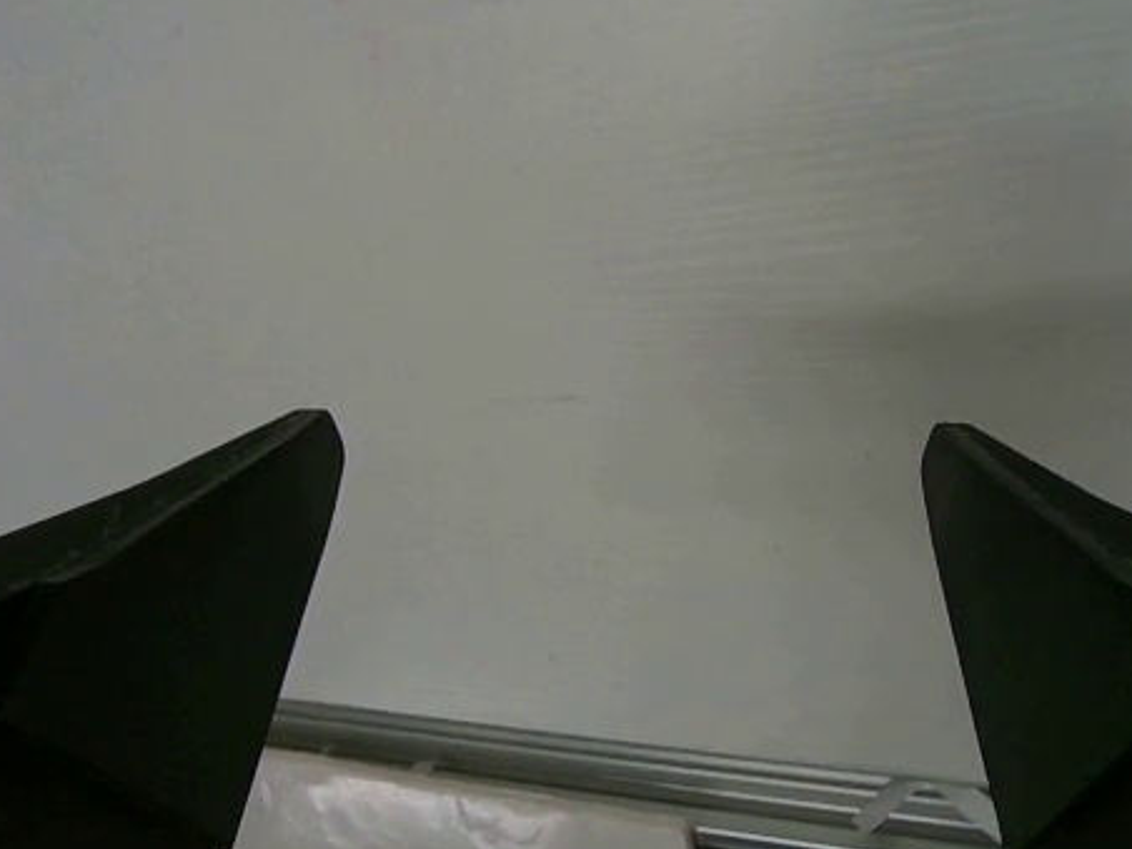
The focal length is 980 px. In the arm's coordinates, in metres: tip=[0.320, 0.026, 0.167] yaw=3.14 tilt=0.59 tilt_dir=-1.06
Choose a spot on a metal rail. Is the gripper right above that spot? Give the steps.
Metal rail: at (622, 760)
Spot straight below the gripper: (817, 204)
Offset right in the picture ≈ -0.069 m
Offset up in the picture ≈ -0.245 m
Picture right, in the arm's axes = (cos(yaw), sin(yaw)) = (cos(3.14), sin(3.14)) = (-1.000, 0.002)
Picture up, in the arm's axes = (-sin(yaw), cos(yaw)) = (-0.002, -1.000)
Move = offset right × picture right + offset up × picture up = -0.069 × (-1.000, 0.002) + (-0.245) × (-0.002, -1.000) = (0.069, 0.245) m
Goal = tip + move = (0.320, 0.026) + (0.069, 0.245) = (0.389, 0.271) m
Distance to move = √(0.069² + 0.245²) = 0.255 m
Lined up (within 0.02 m)? 0.255 ≥ 0.02, so no
